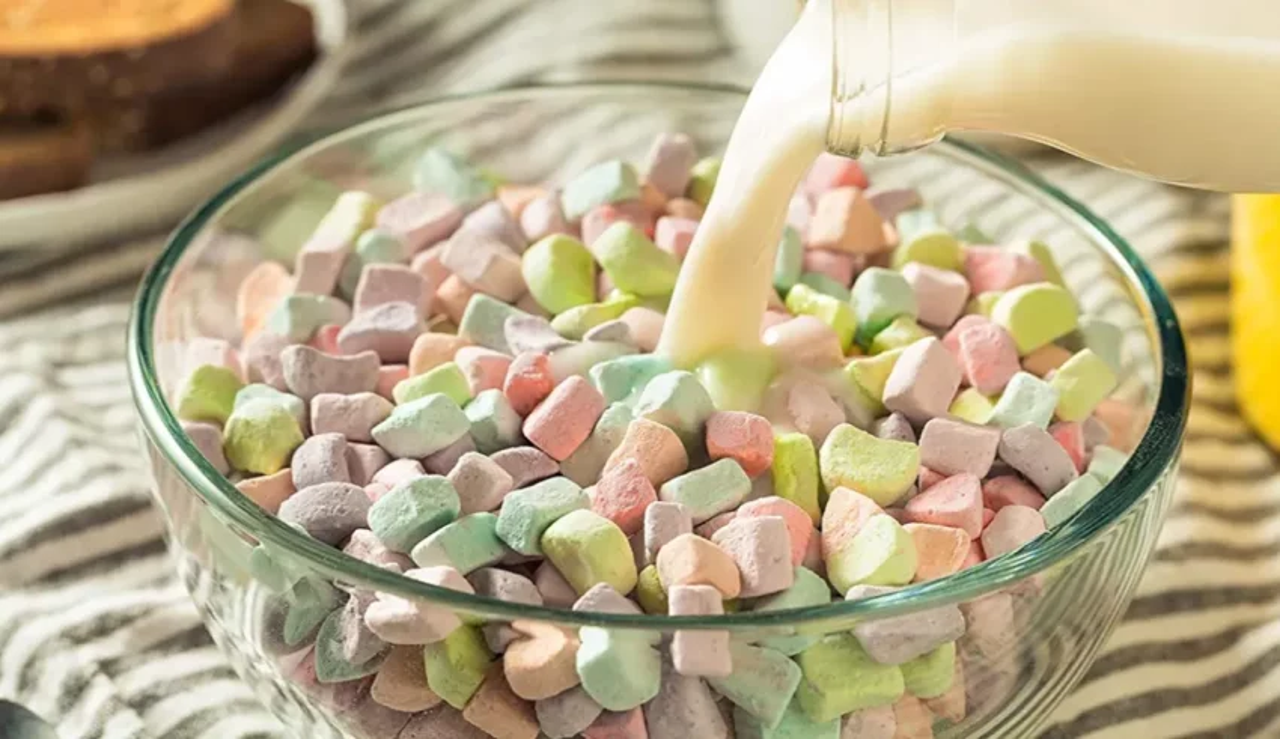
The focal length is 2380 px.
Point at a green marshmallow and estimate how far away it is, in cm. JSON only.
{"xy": [844, 679], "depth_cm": 34.0}
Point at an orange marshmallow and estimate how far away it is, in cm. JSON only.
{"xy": [697, 566], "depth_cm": 34.4}
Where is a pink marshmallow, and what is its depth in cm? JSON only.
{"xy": [565, 417], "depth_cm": 37.5}
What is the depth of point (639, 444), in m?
0.369
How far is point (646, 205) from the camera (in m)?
0.449
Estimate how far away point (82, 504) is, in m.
0.455
